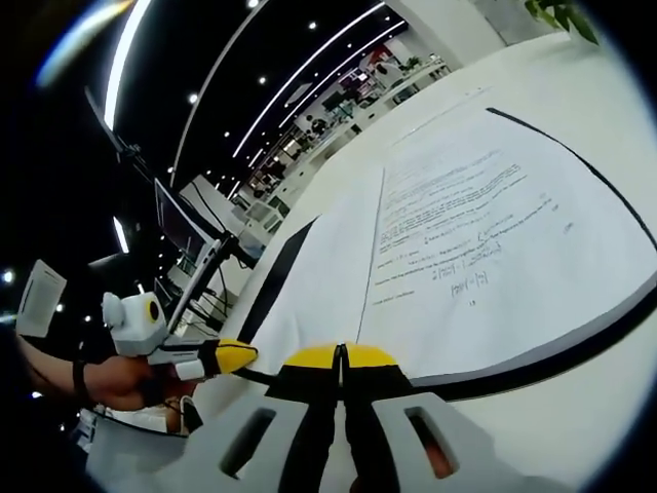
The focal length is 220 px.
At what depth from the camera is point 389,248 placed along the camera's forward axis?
175 millimetres

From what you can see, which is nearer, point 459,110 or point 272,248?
point 459,110

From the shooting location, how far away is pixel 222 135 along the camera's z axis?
12.643 ft

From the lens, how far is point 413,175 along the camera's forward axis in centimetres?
23.0

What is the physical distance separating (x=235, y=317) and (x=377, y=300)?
397 millimetres

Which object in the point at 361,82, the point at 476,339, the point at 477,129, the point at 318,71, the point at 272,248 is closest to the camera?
the point at 476,339

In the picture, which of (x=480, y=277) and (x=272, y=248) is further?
(x=272, y=248)

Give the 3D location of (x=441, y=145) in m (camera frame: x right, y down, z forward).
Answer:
(0.133, -0.133, 0.226)

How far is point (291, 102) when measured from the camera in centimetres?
478.5

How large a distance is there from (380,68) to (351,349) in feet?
15.437

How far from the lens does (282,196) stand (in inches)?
113.56

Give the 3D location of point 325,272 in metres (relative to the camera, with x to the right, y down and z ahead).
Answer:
(-0.011, 0.023, 0.235)

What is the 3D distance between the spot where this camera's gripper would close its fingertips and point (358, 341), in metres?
0.013

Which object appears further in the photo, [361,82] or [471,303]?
[361,82]

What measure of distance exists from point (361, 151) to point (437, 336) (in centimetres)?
60.6

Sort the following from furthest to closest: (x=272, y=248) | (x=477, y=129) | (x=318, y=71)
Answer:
1. (x=318, y=71)
2. (x=272, y=248)
3. (x=477, y=129)

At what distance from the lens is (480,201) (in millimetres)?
125

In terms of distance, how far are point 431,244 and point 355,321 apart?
0.246 ft

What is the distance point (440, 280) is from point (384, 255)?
0.065 metres

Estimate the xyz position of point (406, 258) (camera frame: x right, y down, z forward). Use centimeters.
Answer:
(5.0, 0.5, 15.1)

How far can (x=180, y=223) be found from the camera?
480mm

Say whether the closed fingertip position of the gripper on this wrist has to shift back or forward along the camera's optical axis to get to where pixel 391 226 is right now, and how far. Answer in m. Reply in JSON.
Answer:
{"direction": "forward", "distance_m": 0.068}

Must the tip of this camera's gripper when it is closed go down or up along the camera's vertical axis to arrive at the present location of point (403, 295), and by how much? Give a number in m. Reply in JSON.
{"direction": "up", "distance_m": 0.034}

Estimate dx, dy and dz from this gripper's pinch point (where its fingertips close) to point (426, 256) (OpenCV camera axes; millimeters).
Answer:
(56, -59, 11)

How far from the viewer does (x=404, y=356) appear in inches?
3.88

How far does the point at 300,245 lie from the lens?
1.284 ft

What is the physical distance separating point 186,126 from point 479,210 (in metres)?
3.784
